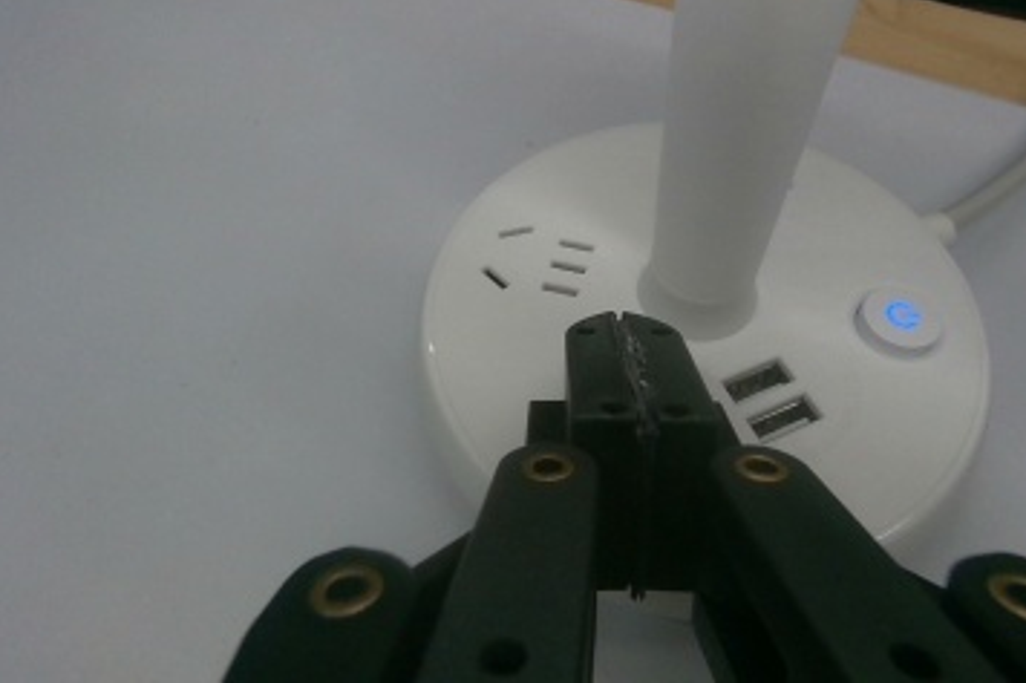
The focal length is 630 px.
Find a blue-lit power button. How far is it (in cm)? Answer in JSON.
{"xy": [897, 318], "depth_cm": 12.3}
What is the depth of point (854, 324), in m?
0.124
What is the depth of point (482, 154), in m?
0.201
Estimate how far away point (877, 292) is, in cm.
12.6
